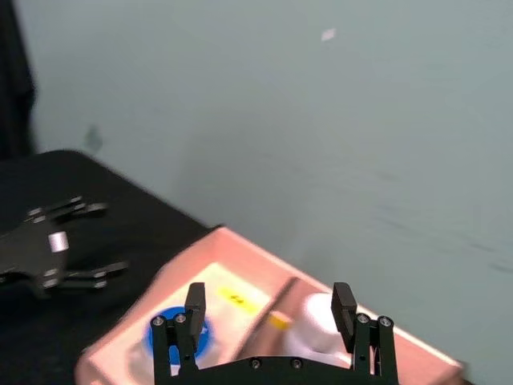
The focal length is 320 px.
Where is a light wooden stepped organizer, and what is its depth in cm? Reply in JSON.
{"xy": [244, 278], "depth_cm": 38.2}
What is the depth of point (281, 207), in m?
0.510
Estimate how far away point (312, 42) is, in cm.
39.9
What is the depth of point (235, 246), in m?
0.373
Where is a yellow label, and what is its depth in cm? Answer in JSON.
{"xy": [236, 298], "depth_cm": 35.8}
